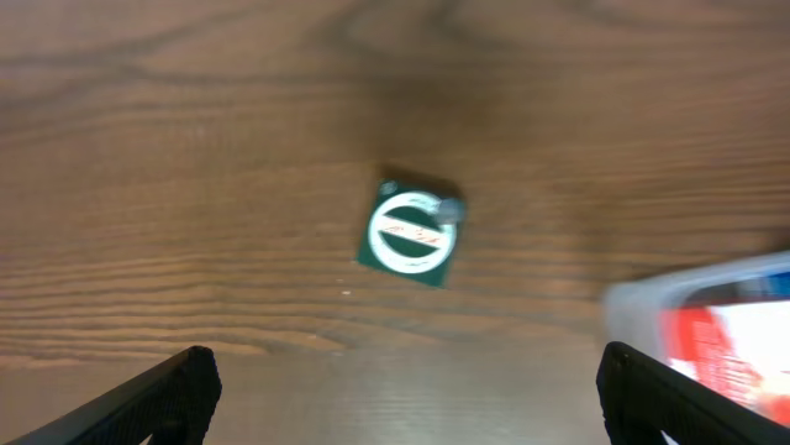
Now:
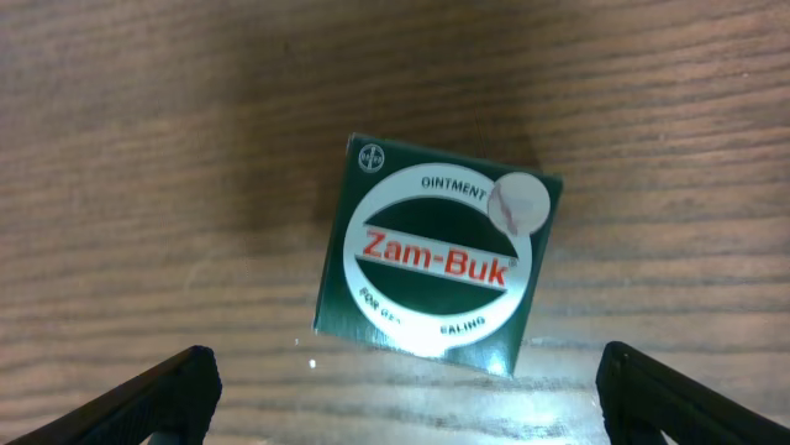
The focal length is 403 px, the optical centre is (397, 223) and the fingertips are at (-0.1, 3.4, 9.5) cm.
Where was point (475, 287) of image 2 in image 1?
[427, 245]
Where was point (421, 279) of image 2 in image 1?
[404, 241]
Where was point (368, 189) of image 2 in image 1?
[384, 201]
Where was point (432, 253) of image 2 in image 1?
[410, 230]
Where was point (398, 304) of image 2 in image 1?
[393, 252]
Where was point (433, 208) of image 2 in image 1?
[412, 210]
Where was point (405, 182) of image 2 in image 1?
[401, 199]
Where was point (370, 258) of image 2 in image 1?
[383, 230]
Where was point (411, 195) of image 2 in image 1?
[403, 205]
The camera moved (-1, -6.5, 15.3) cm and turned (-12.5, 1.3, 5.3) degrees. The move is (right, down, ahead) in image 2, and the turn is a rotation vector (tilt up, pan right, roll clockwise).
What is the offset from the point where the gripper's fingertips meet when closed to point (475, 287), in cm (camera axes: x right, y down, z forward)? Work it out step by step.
In image 1: (427, 245)
Lens distortion: small
Corrected for the turn = (427, 245) rotated by (12.5, -1.3, -5.3) degrees = (416, 154)
Shift in y = 154 - 287 = -133 px
Pixels from centre = 154 - 223 = -69 px
Depth = (focal length * move down - pixels from centre * move ahead) / shift = (403 * (-6.5) - (-69) * 15.3) / (-133) = (-2619.5 - (-1055.7)) / (-133) = -1563.8 / (-133) = 11.8 cm
Right of the camera = (x - centre x) * depth / focal length = (475 - 397) * 11.8 / 403 = 2.3 cm
Down from the camera = (y - centre y) * depth / focal length = (287 - 223) * 11.8 / 403 = 1.9 cm
Offset = (right, down, depth) - fingertips = (2.3, 1.9, 11.8) - (-0.1, 3.4, 9.5) = (2.4, -1.5, 2.3) cm
If I closed now, would that point be between the fingertips? no
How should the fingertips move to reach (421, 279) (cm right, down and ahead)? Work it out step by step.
In image 1: (404, 241)
Lens distortion: small
Corrected for the turn = (404, 241) rotated by (12.5, -1.3, -5.3) degrees = (392, 152)
Shift in y = 152 - 279 = -127 px
Pixels from centre = 152 - 223 = -71 px
Depth = (focal length * move down - pixels from centre * move ahead) / shift = (403 * (-6.5) - (-71) * 15.3) / (-127) = (-2619.5 - (-1086.3)) / (-127) = -1533.2 / (-127) = 12.1 cm
Right of the camera = (x - centre x) * depth / focal length = (421 - 397) * 12.1 / 403 = 0.7 cm
Down from the camera = (y - centre y) * depth / focal length = (279 - 223) * 12.1 / 403 = 1.7 cm
Offset = (right, down, depth) - fingertips = (0.7, 1.7, 12.1) - (-0.1, 3.4, 9.5) = (0.8, -1.7, 2.6) cm
If I closed now, would that point be between the fingertips? no
